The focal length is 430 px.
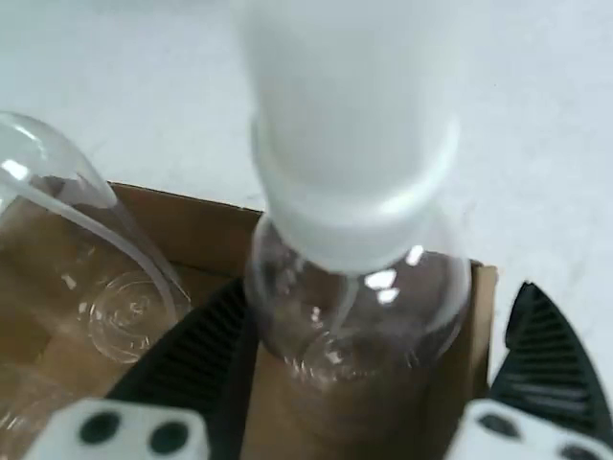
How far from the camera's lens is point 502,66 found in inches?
9.54

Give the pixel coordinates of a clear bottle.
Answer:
(359, 302)

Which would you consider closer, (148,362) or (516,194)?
(148,362)

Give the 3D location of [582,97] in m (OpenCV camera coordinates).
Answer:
(0.139, -0.069, 0.225)

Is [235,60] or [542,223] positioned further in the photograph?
[235,60]

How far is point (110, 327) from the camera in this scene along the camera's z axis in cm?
16.5

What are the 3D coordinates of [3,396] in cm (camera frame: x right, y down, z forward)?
(-10.8, 5.8, 14.9)

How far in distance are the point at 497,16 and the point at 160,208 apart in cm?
23.9

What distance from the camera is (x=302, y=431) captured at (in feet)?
0.468

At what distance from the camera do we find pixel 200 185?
0.206 metres

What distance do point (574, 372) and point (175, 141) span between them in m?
0.200

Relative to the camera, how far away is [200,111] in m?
0.236

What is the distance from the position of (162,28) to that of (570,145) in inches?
9.89

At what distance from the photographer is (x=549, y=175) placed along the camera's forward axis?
0.648ft

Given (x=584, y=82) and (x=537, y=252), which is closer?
(x=537, y=252)

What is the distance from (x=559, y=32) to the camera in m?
0.257

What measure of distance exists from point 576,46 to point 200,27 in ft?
0.747

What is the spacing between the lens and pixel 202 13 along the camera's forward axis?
28.9 centimetres
